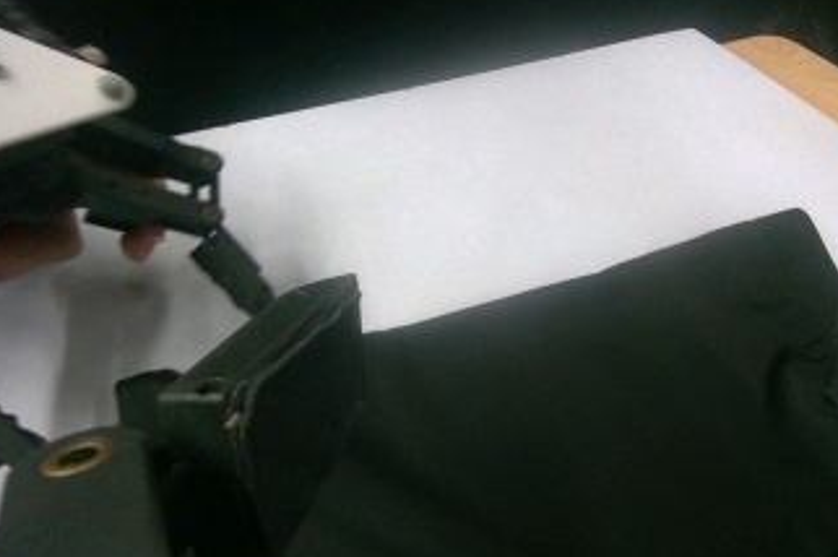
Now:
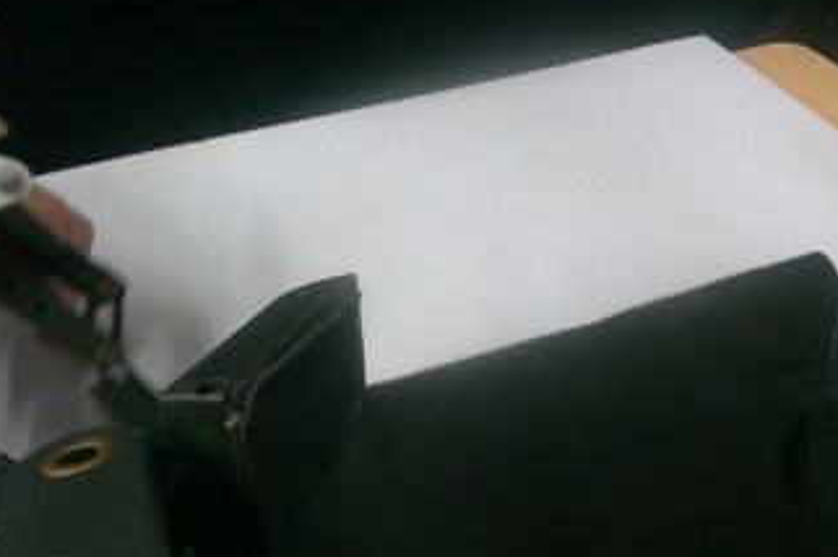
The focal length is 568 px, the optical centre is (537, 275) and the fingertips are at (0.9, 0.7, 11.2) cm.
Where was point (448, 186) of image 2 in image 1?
[458, 161]
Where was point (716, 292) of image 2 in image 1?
[704, 244]
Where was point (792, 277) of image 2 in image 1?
[773, 230]
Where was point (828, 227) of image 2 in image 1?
[808, 191]
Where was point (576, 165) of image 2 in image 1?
[576, 141]
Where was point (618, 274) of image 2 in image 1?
[614, 232]
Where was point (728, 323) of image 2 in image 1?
[716, 269]
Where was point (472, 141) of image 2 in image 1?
[479, 123]
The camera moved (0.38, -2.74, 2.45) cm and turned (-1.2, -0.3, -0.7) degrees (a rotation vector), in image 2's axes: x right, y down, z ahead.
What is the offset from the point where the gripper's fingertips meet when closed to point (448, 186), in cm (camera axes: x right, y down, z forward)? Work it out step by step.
Match in image 1: (458, 161)
Lens distortion: small
Without the rotation = (458, 161) rotated by (1.2, 0.3, 0.7) degrees = (462, 148)
Shift in y = 148 - 186 = -38 px
Pixels from centre = 148 - 275 = -127 px
Depth = (focal length * move down - pixels from centre * move ahead) / shift = (568 * (-2.74) - (-127) * 2.45) / (-38) = (-1556.32 - (-311.15)) / (-38) = -1245.17 / (-38) = 32.8 cm
Right of the camera = (x - centre x) * depth / focal length = (448 - 537) * 32.8 / 568 = -5.1 cm
Down from the camera = (y - centre y) * depth / focal length = (186 - 275) * 32.8 / 568 = -5.1 cm
Offset = (right, down, depth) - fingertips = (-5.1, -5.1, 32.8) - (0.9, 0.7, 11.2) = (-6.0, -5.8, 21.6) cm
Would closing now pinch that exact spot? no
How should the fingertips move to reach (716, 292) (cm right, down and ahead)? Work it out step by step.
Match in image 1: (704, 244)
Lens distortion: small
Without the rotation = (704, 244) rotated by (1.2, 0.3, 0.7) degrees = (708, 234)
Shift in y = 234 - 292 = -58 px
Pixels from centre = 234 - 275 = -41 px
Depth = (focal length * move down - pixels from centre * move ahead) / shift = (568 * (-2.74) - (-41) * 2.45) / (-58) = (-1556.32 - (-100.45)) / (-58) = -1455.87 / (-58) = 25.1 cm
Right of the camera = (x - centre x) * depth / focal length = (716 - 537) * 25.1 / 568 = 7.9 cm
Down from the camera = (y - centre y) * depth / focal length = (292 - 275) * 25.1 / 568 = 0.8 cm
Offset = (right, down, depth) - fingertips = (7.9, 0.8, 25.1) - (0.9, 0.7, 11.2) = (7.0, 0.1, 13.9) cm
Would closing now pinch that exact spot? no
